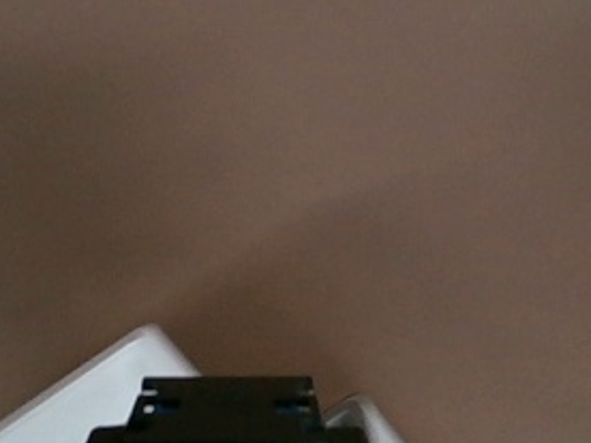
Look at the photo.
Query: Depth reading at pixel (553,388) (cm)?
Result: about 51.3cm
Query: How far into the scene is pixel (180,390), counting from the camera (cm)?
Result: about 15.3cm
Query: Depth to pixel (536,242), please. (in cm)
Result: about 47.6cm
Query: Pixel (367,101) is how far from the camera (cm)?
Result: about 44.1cm
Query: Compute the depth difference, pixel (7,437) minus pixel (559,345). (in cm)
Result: about -16.7cm
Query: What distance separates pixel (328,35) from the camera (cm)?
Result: about 42.7cm
